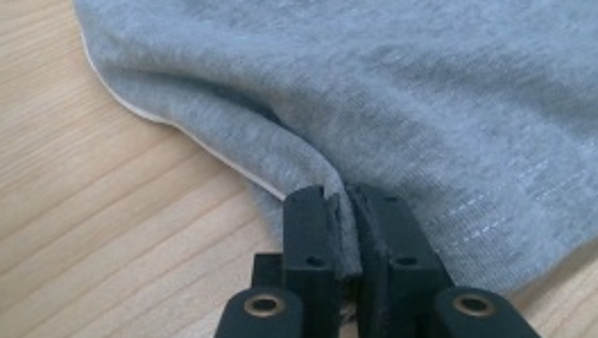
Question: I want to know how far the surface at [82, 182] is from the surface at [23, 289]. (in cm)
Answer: ~3.4 centimetres

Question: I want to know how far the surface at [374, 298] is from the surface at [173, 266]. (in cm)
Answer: ~6.5 centimetres

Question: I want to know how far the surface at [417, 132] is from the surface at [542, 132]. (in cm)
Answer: ~2.8 centimetres

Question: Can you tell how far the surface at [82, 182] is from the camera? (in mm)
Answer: ~144 millimetres

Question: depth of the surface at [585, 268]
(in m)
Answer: ~0.110 metres

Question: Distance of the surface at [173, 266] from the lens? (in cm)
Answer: ~12.7 centimetres

